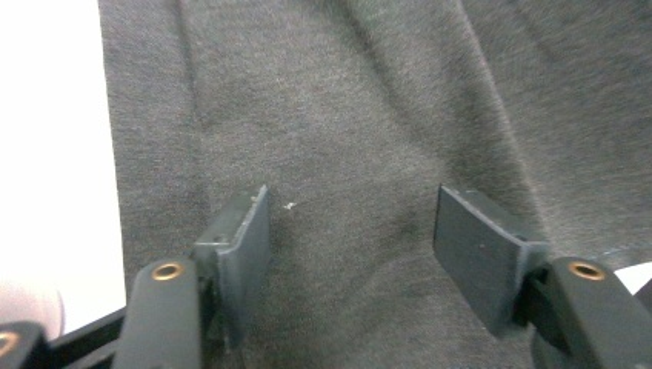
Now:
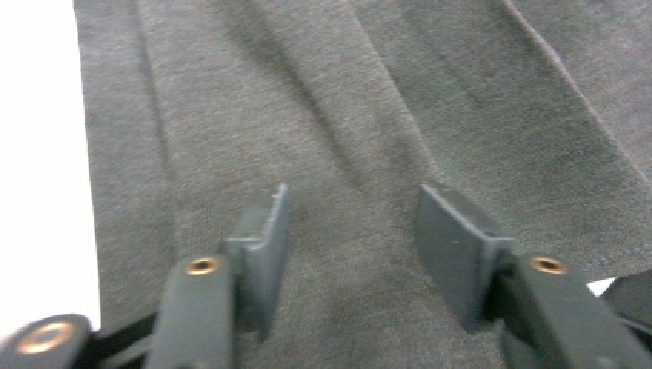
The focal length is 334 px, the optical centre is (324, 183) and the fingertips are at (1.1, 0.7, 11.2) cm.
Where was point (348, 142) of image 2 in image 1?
[407, 91]
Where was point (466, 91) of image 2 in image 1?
[537, 42]
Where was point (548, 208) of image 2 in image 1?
[614, 178]
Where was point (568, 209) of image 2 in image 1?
[640, 180]
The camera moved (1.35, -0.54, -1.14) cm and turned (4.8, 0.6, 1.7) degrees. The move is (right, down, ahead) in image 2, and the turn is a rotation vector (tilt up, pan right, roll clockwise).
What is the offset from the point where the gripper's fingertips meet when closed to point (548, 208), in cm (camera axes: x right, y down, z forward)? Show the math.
Same point in image 1: (614, 178)
Lens distortion: small
Corrected for the turn = (614, 178) rotated by (-4.8, -0.6, -1.7) degrees = (608, 197)
Disparity in x = 608 − 548 = 60 px
Pixels from centre = 608 − 324 = 284 px
Depth = (focal length × move right − pixels from centre × move ahead) ÷ disparity = (334 × 1.35 − 284 × (-1.14)) ÷ 60 = (450.9 − (-323.76)) ÷ 60 = 774.66 ÷ 60 = 12.9 cm
Right of the camera = (x − centre x) × depth ÷ focal length = (548 − 324) × 12.9 ÷ 334 = 8.7 cm
Down from the camera = (y − centre y) × depth ÷ focal length = (208 − 183) × 12.9 ÷ 334 = 1.0 cm
From the fingertips = (right, down, depth) − fingertips = (8.7, 1.0, 12.9) − (1.1, 0.7, 11.2) = (7.6, 0.3, 1.7) cm
Between the fingers? no
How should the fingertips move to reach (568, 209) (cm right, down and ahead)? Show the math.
Same point in image 1: (640, 180)
Lens distortion: small
Corrected for the turn = (640, 180) rotated by (-4.8, -0.6, -1.7) degrees = (634, 199)
Disparity in x = 634 − 568 = 66 px
Pixels from centre = 634 − 324 = 310 px
Depth = (focal length × move right − pixels from centre × move ahead) ÷ disparity = (334 × 1.35 − 310 × (-1.14)) ÷ 66 = (450.9 − (-353.4)) ÷ 66 = 804.3 ÷ 66 = 12.2 cm
Right of the camera = (x − centre x) × depth ÷ focal length = (568 − 324) × 12.2 ÷ 334 = 8.9 cm
Down from the camera = (y − centre y) × depth ÷ focal length = (209 − 183) × 12.2 ÷ 334 = 0.9 cm
From the fingertips = (right, down, depth) − fingertips = (8.9, 0.9, 12.2) − (1.1, 0.7, 11.2) = (7.8, 0.2, 1.0) cm
Between the fingers? no
